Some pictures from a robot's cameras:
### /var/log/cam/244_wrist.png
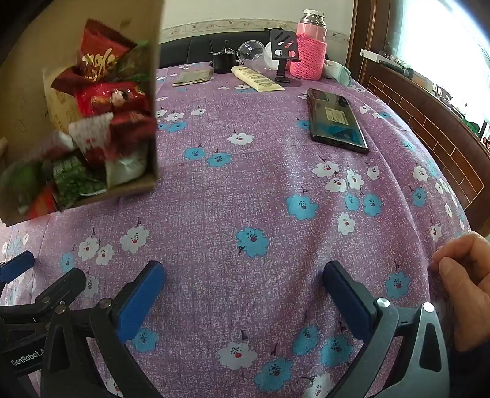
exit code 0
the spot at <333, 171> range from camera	6.4in
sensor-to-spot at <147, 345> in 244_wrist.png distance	3.1in
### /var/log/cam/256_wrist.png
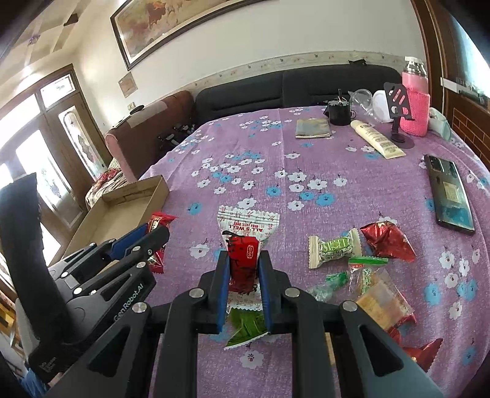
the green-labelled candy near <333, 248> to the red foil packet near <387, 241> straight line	2.1in
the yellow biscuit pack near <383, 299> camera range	3.9in
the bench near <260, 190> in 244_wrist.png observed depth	5.9in
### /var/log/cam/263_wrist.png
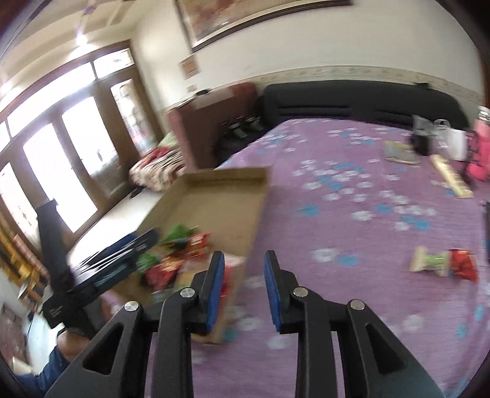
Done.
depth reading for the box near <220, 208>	13.4in
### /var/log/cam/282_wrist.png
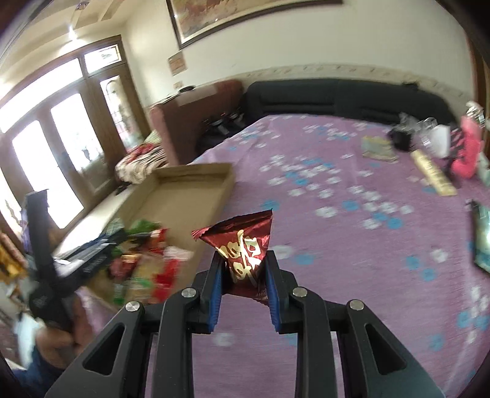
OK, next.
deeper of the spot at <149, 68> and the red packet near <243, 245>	the spot at <149, 68>
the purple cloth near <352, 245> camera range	8.0in
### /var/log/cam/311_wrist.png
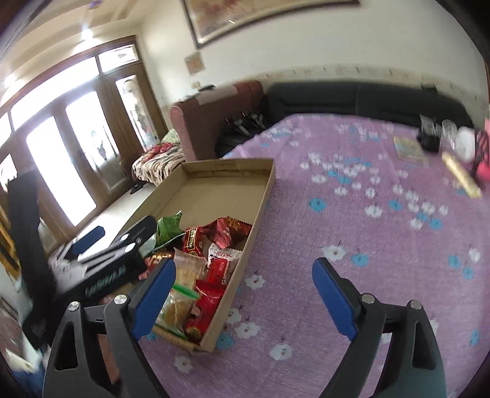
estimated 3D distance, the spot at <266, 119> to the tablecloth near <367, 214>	60.9in
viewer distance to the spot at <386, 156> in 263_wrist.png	13.4in
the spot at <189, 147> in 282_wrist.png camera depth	54.2in
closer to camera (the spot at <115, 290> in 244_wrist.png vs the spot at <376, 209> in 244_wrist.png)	the spot at <115, 290> in 244_wrist.png
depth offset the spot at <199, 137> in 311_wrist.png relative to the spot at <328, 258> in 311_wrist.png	43.3in
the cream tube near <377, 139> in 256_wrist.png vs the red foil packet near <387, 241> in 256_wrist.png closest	the red foil packet
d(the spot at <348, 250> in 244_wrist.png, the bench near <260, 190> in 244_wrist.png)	3.3in
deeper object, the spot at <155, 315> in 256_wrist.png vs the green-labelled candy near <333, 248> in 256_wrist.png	the green-labelled candy near <333, 248> in 256_wrist.png
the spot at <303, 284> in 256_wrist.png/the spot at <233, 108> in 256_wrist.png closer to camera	the spot at <303, 284> in 256_wrist.png
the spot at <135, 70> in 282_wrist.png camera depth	85.3in
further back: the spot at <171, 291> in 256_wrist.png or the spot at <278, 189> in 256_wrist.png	the spot at <278, 189> in 256_wrist.png
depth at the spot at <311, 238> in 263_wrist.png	9.7in
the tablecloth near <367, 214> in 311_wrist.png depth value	8.6in
